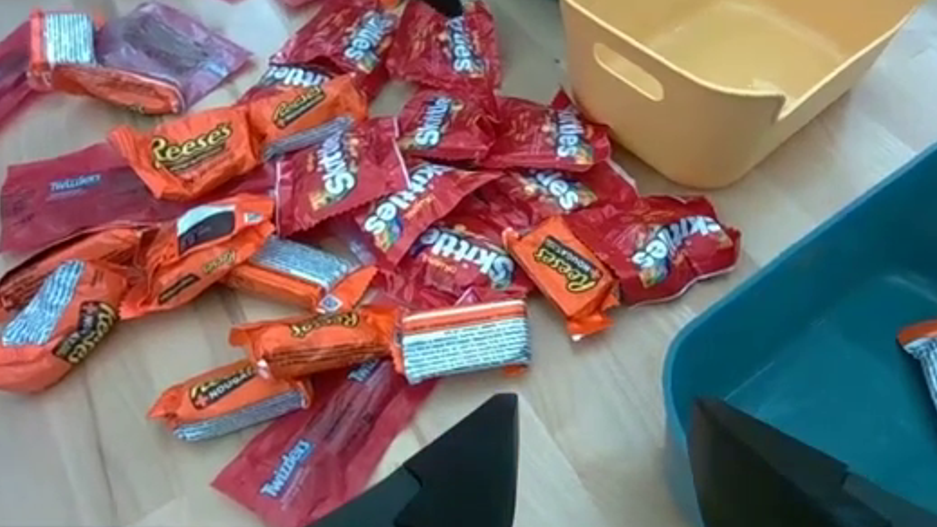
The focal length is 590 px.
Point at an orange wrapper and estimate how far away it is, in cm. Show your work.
Pixel: (56, 329)
Edges: (27, 305), (82, 358)
Size in pixels = √((82 - 27)² + (358 - 305)²) = 76 px
Physical size ≈ 3.3 cm
Distance = focal length × physical size / size in pixels = 590 × 3.3 / 76 = 25.6 cm
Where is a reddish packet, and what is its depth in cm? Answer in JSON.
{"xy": [302, 470], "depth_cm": 23.6}
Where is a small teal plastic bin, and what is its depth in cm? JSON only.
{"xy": [936, 251], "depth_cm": 28.0}
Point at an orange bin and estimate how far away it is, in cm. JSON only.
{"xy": [712, 64], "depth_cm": 38.8}
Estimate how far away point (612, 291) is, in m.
0.278
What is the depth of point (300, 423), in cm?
24.9
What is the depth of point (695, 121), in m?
0.281
